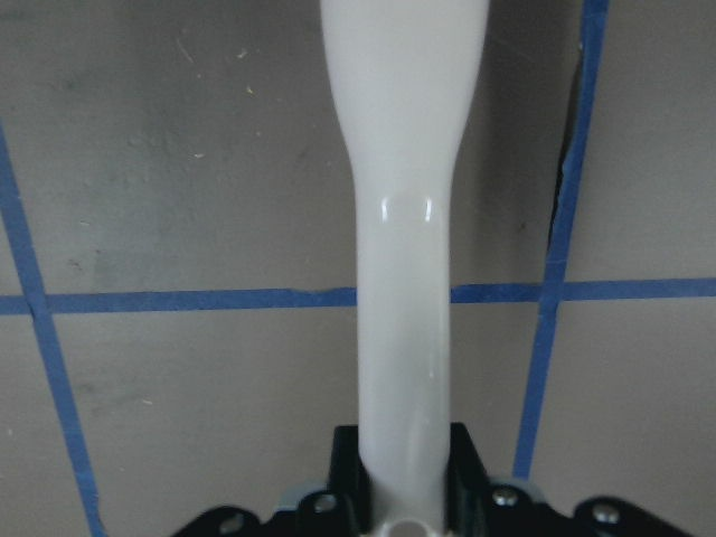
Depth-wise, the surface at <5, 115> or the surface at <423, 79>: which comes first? The surface at <423, 79>
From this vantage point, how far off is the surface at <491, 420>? About 27.2 centimeters
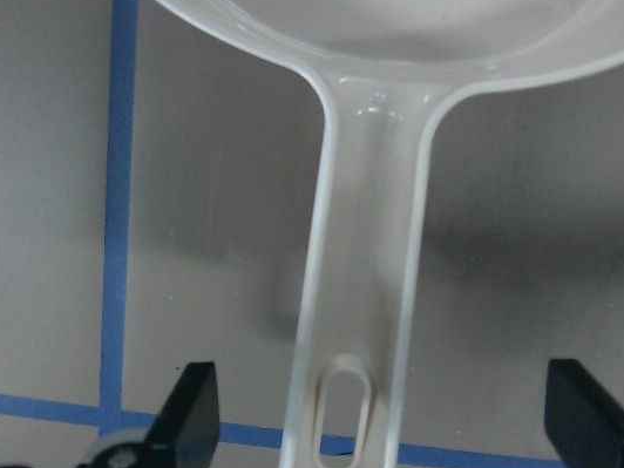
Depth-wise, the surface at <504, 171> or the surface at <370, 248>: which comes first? The surface at <370, 248>
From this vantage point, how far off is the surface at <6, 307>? About 24.3 centimeters
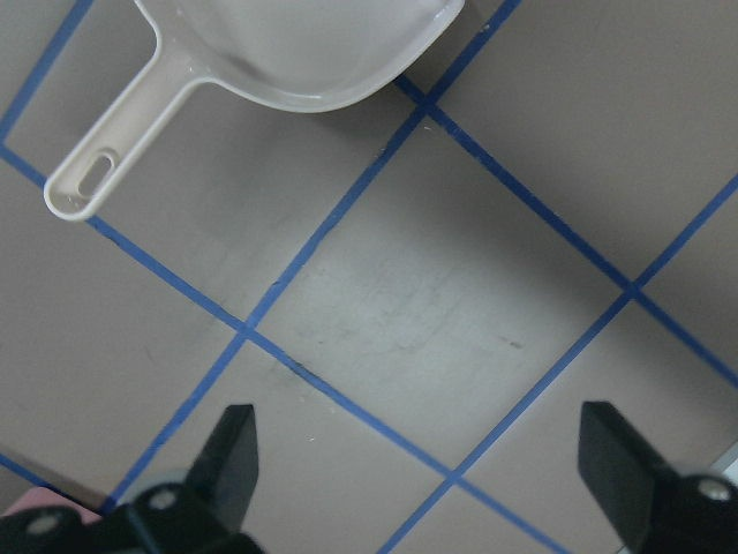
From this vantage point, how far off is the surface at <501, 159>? About 43.4 centimeters
